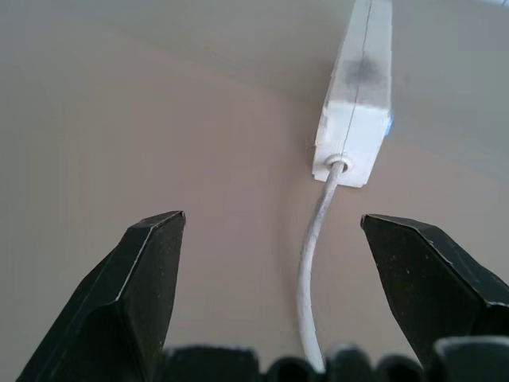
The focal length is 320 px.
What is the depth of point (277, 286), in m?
0.17
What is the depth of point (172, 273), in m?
0.09
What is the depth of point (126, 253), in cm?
6.9
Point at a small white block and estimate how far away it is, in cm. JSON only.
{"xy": [355, 113], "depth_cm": 16.6}
